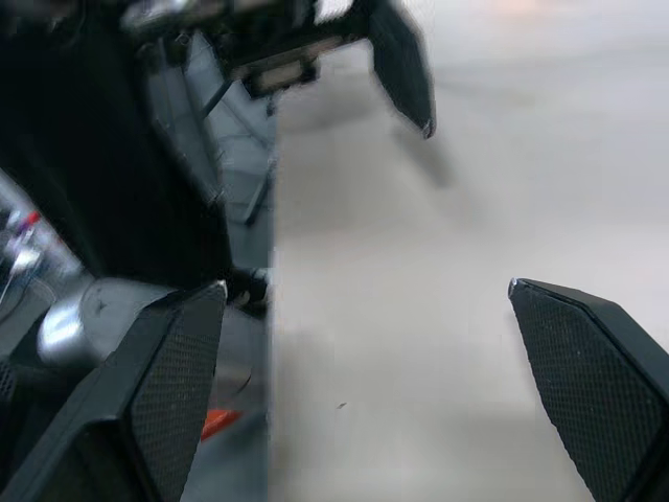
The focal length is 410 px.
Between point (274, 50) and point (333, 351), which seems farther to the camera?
point (274, 50)

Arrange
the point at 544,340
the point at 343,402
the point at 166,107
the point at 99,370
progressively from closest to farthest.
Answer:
the point at 99,370
the point at 544,340
the point at 343,402
the point at 166,107

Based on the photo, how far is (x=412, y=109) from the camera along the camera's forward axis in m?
0.146

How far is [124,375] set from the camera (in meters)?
0.060

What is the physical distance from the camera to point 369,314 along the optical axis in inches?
4.86

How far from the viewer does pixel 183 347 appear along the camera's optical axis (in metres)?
0.074

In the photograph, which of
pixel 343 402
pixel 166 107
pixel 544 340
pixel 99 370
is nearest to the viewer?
pixel 99 370

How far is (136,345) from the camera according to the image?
2.61 inches

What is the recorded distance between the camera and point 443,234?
140 mm

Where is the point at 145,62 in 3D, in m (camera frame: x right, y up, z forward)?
(-0.066, 0.068, 0.147)

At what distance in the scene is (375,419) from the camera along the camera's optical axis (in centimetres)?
10.2

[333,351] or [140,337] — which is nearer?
[140,337]

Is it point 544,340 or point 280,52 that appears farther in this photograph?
point 280,52

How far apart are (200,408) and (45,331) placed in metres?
0.309

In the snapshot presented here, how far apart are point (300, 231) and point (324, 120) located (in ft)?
0.245

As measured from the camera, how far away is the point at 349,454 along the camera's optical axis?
97 millimetres

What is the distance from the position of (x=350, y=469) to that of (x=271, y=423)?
2.3 cm

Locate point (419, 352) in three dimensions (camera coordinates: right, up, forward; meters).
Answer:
(0.025, -0.028, 0.111)

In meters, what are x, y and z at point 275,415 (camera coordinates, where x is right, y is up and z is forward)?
(-0.014, -0.043, 0.107)

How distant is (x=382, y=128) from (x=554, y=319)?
0.130 meters

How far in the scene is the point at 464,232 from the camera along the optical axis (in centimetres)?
13.9

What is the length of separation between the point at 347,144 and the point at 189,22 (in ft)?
0.256

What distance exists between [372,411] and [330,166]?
0.107 metres
